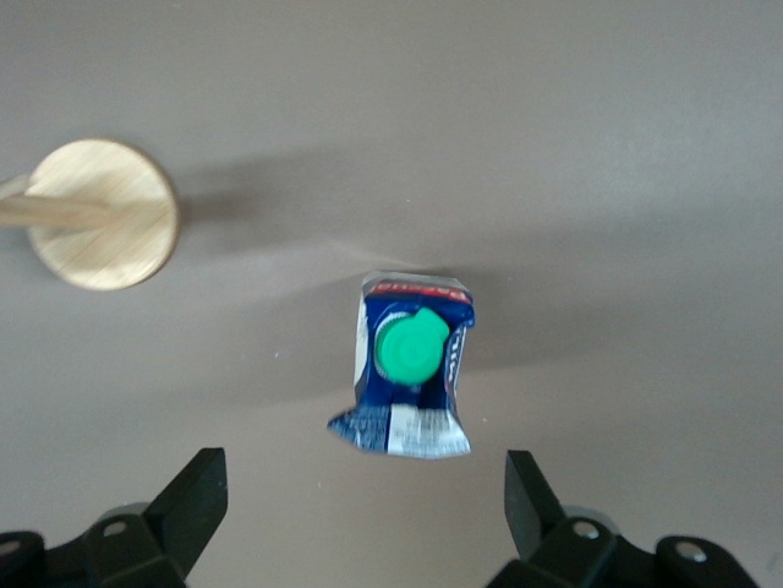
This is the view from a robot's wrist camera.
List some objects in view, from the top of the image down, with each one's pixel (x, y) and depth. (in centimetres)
wooden paper towel holder: [100, 214], 38.1 cm
blue snack package: [411, 328], 22.0 cm
green bottle cap: [409, 349], 22.1 cm

